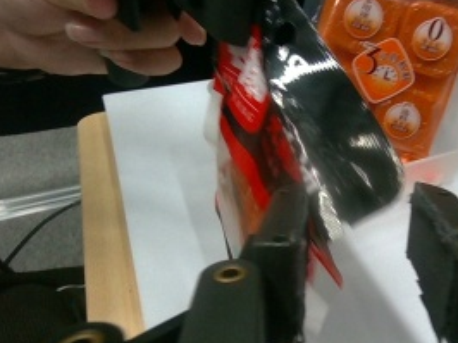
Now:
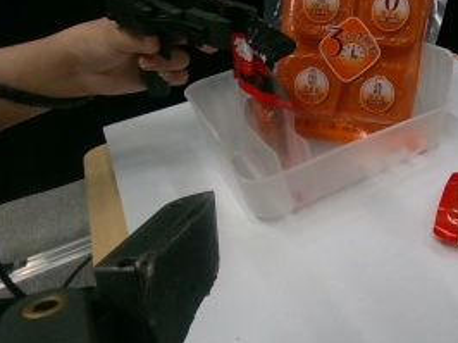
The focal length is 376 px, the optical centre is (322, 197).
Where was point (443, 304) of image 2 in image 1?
out of view
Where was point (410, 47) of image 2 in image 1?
[444, 79]
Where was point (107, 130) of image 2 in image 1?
[108, 98]
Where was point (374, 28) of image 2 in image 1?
[412, 54]
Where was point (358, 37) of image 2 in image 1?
[395, 60]
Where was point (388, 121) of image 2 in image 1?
[408, 148]
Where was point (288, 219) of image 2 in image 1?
hidden
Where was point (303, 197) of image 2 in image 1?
hidden
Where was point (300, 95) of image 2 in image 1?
hidden
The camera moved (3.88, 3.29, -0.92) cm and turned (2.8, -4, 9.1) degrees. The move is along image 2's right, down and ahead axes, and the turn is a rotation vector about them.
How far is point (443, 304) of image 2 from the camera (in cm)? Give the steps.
Same point in image 1: out of view, so can't triangulate
Depth by eye ≈ 25.3 cm
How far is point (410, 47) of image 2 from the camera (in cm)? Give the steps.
Same point in image 1: (444, 79)
Lens distortion: small
With the camera's turn undone = (444, 79) rotated by (-2.8, 4, -9.1) degrees = (452, 76)
Parallax in x = 452 − 410 = 42 px
Pixels from centre = 452 − 322 = 130 px
Depth = (focal length × move right − pixels from centre × move ahead) / parallax = (376 × 3.88 − 130 × (-0.92)) / 42 = (1458.88 − (-119.6)) / 42 = 1578.48 / 42 = 37.6 cm
